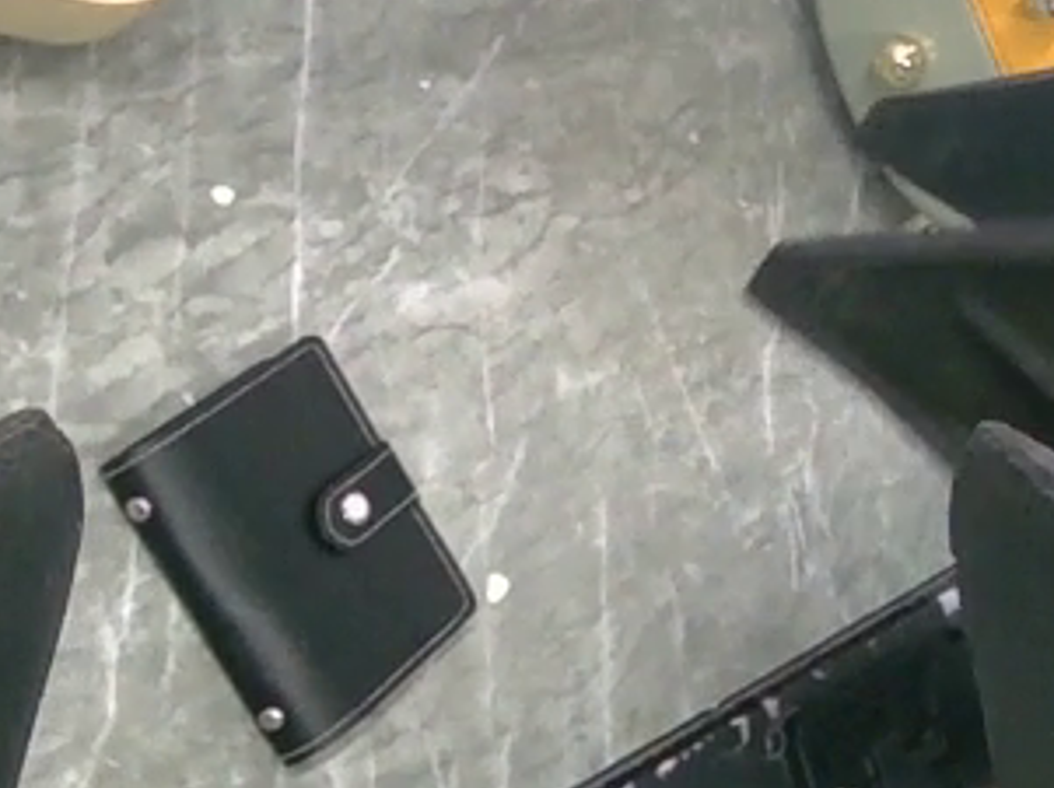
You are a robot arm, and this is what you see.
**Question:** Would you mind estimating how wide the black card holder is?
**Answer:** ~7.8 cm

